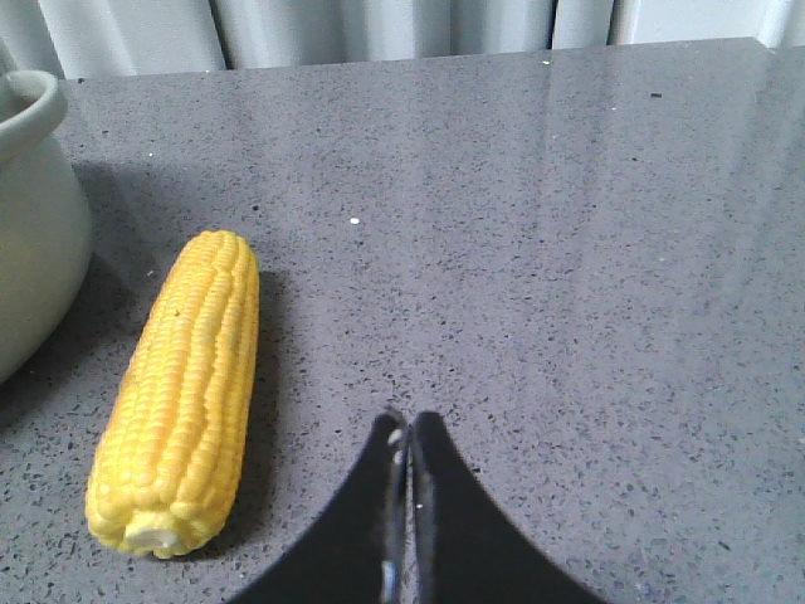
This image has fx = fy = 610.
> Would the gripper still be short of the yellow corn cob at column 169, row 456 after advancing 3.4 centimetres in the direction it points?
yes
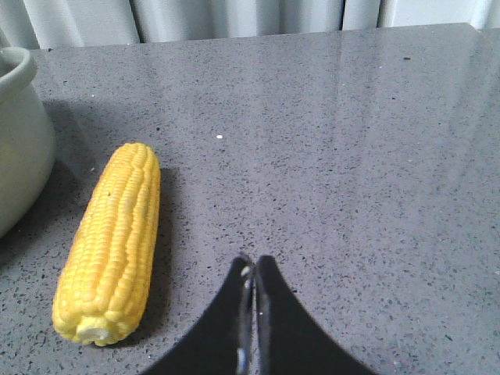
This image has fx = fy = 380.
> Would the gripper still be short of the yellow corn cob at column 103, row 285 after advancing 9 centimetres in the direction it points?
no
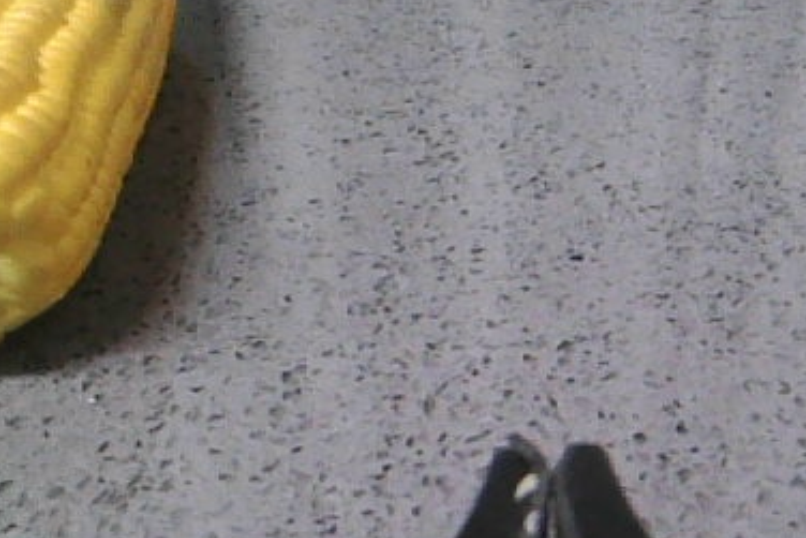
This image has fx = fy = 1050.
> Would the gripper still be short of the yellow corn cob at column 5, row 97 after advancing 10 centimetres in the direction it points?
no
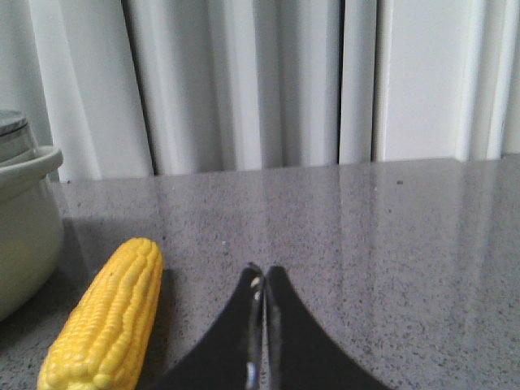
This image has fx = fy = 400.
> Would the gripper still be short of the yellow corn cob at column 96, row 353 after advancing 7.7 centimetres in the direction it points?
no
